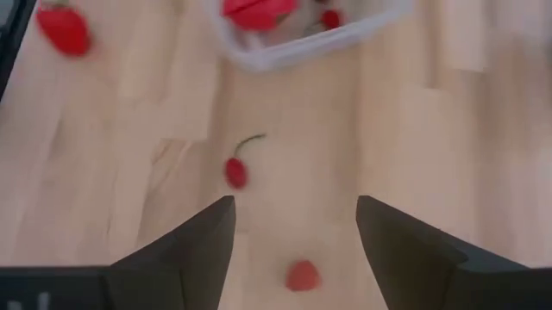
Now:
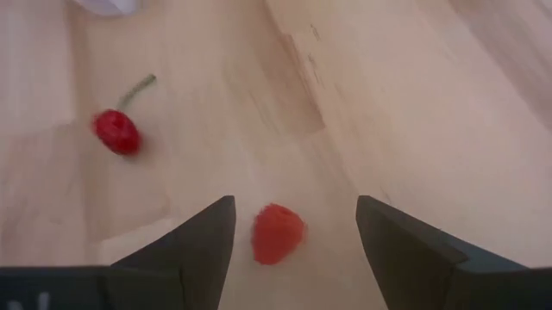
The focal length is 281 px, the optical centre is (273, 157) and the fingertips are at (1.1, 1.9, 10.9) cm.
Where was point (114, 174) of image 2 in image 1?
[222, 192]
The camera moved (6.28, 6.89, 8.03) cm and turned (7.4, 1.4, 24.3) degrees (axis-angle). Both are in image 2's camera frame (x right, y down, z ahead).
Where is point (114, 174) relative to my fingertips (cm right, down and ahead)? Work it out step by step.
Same point in image 1: (222, 192)
Lens distortion: small
With the camera's turn undone = (222, 192) rotated by (-7.4, -1.4, -24.3) degrees = (241, 249)
Disparity in x = 241 - 114 = 127 px
Pixels from centre = 241 - 273 = -32 px
Depth = (focal length · move right - pixels from centre · move ahead) / disparity = (281 · 6.28 - (-32) · 8.03) / 127 = (1764.68 - (-256.96)) / 127 = 2021.64 / 127 = 15.9 cm
Right of the camera = (x - centre x) · depth / focal length = (114 - 273) · 15.9 / 281 = -9.0 cm
Down from the camera = (y - centre y) · depth / focal length = (174 - 157) · 15.9 / 281 = 1.0 cm
Offset = (right, down, depth) - fingertips = (-9.0, 1.0, 15.9) - (1.1, 1.9, 10.9) = (-10.1, -0.9, 5.0) cm
If I closed now, would that point be between the fingertips? no
